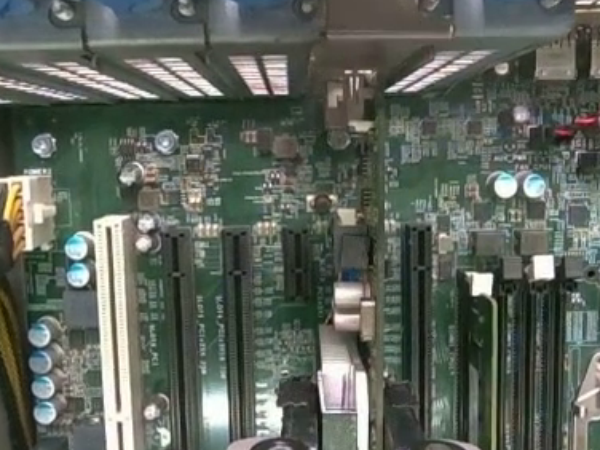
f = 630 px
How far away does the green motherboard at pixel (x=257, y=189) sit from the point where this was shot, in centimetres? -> 21.6 cm.
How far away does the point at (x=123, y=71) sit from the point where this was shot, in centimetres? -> 13.5 cm.
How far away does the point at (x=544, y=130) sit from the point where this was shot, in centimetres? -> 20.8 cm.
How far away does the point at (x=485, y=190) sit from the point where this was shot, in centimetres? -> 21.7 cm.
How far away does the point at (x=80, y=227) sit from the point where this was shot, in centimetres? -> 21.7 cm.
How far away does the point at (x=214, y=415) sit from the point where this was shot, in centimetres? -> 22.3 cm.
